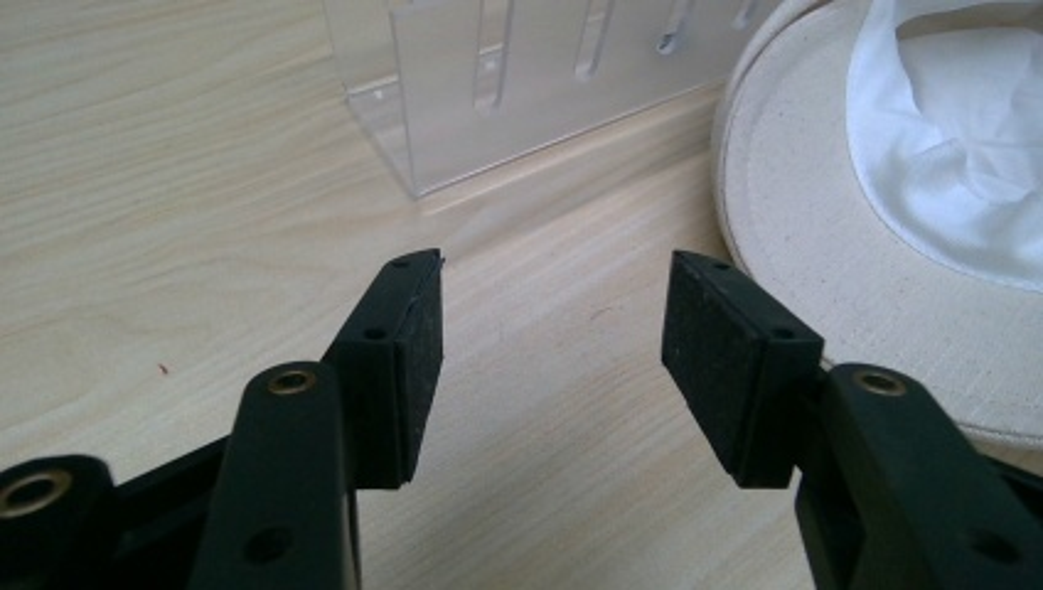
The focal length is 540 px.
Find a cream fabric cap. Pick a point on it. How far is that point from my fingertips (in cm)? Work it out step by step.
Where the fingertips would meet: at (569, 304), depth ≈ 11.2 cm
Cream fabric cap: at (906, 313), depth ≈ 15.7 cm
Ahead = object depth − fingertip depth = 15.7 − 11.2 = 4.5 cm
Right of the fingertips ≈ 10.4 cm
Down from the fingertips ≈ 0.3 cm
Total distance = √(ahead² + right² + down²) = √(4.5² + 10.4² + 0.3²) = 11.3 cm
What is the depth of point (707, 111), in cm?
22.8
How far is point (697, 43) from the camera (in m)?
0.207
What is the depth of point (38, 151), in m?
0.189
